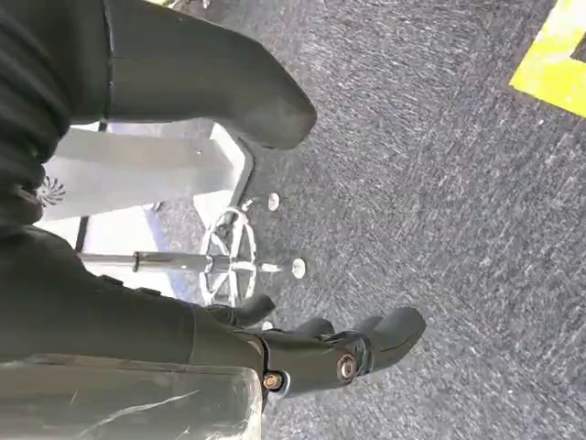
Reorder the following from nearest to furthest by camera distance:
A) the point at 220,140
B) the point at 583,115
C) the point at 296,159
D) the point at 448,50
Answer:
1. the point at 583,115
2. the point at 448,50
3. the point at 296,159
4. the point at 220,140

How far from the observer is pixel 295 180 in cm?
94.9

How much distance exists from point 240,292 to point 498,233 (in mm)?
695

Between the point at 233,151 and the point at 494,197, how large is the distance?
75.9 centimetres

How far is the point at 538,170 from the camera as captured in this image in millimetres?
526

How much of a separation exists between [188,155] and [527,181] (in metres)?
0.859

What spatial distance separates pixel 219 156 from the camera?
1173 millimetres

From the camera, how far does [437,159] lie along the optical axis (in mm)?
654

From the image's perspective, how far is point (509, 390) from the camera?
53.8 centimetres

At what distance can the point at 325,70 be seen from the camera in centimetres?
88.9

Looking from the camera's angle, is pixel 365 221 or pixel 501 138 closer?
pixel 501 138

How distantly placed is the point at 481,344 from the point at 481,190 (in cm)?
23.2

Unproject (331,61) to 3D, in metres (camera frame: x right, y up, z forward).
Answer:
(0.087, 0.349, 0.872)

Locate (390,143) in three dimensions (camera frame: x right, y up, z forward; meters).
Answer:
(0.183, 0.143, 0.733)

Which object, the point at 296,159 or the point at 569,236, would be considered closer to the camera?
the point at 569,236

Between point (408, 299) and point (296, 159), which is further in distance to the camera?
point (296, 159)

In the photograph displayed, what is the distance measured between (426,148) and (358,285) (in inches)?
11.42

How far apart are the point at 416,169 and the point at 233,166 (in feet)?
1.967

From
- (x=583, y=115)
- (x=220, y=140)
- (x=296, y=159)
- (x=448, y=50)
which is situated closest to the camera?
(x=583, y=115)

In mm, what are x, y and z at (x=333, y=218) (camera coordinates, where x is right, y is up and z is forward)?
(88, 3, 842)

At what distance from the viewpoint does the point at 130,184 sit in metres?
1.005

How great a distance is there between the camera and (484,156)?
23.14 inches

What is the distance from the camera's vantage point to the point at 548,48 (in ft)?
1.721
